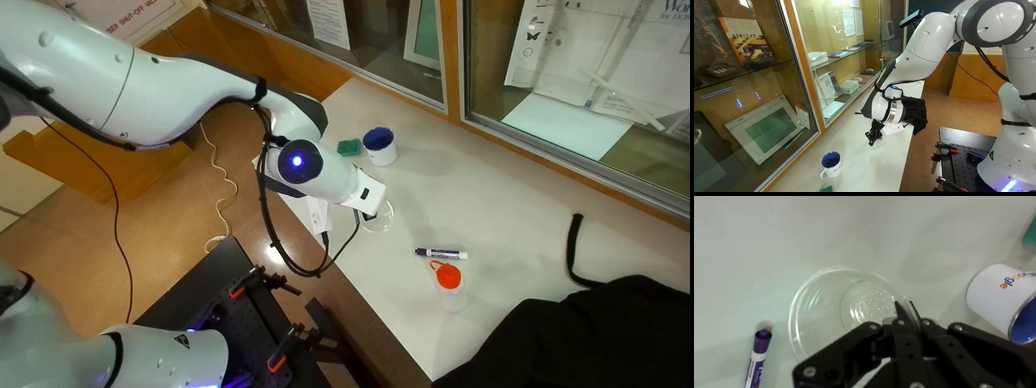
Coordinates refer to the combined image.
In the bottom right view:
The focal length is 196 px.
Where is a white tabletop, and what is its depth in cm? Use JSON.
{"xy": [854, 230], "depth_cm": 22.6}
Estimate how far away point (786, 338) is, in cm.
26.3
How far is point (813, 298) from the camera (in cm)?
23.2
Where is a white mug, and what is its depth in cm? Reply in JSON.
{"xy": [998, 299], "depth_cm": 28.7}
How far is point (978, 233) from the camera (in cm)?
29.3
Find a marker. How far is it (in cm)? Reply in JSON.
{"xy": [757, 359], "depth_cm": 23.8}
